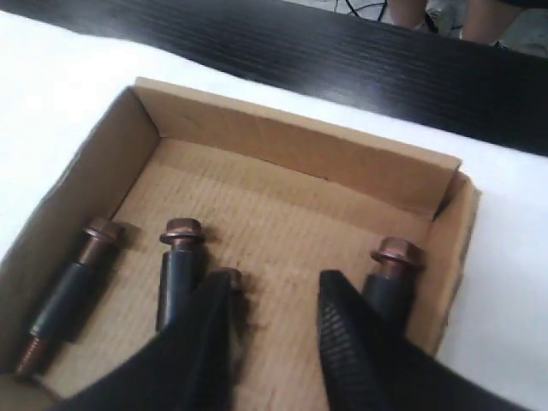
Input: What's the depth to the cardboard box seen at 291,154? I need it in cm. Digits only.
Output: 20
Input: Say the depth of the black strip seen at 360,60. I need it in cm. Digits only.
Output: 24
Input: What is the range offset of pixel 350,27 behind pixel 136,318? I need it in cm. Digits only.
Output: 6
Input: Who's closer to the camera, pixel 492,380 or pixel 237,253?
Output: pixel 492,380
Input: Let me check the distance from pixel 199,365 to the black strip seen at 360,60. I need it in cm. Digits only.
Output: 20
Input: In the actual world, pixel 492,380 is how far from the cardboard box seen at 291,154? I need it in cm. Digits only.
Output: 12
Input: What depth does the camera see pixel 199,365 at? I need it in cm. Digits only.
Output: 8
